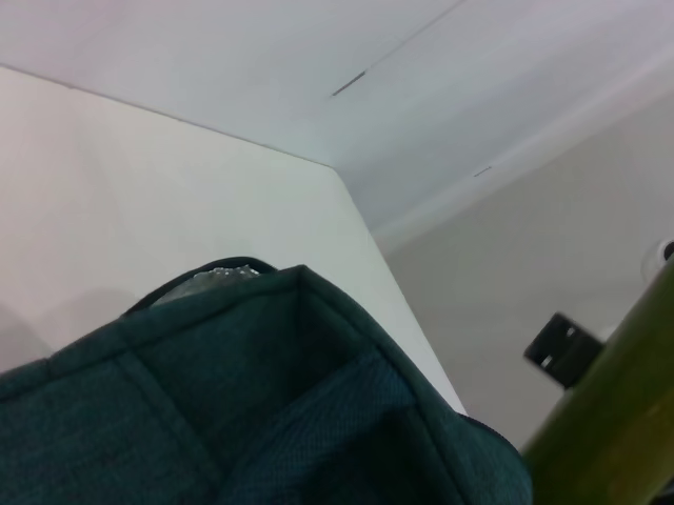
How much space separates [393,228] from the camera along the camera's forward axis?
1.456 metres

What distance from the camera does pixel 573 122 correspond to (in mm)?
1284

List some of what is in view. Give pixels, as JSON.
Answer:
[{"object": "cucumber", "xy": [616, 410]}, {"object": "bag", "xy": [243, 400]}]

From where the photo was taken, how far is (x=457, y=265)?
1622 millimetres

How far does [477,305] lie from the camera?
1617mm

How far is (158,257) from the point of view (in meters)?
0.484

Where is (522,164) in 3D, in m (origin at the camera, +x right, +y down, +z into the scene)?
(0.430, -0.204, 1.444)

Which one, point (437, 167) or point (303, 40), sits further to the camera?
point (437, 167)

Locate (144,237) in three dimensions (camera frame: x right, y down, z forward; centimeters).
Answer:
(-13.9, -1.4, 48.3)

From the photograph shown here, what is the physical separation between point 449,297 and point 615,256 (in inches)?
15.65

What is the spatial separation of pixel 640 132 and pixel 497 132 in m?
0.549

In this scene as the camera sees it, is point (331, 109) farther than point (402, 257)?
No

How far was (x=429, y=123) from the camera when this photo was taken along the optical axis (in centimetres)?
92.4

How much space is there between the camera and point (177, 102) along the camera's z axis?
58.7 centimetres

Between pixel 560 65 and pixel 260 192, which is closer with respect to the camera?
pixel 260 192

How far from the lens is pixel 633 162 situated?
4.837 feet

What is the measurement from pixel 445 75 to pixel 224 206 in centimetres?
34.3

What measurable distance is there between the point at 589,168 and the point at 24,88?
133.4 cm
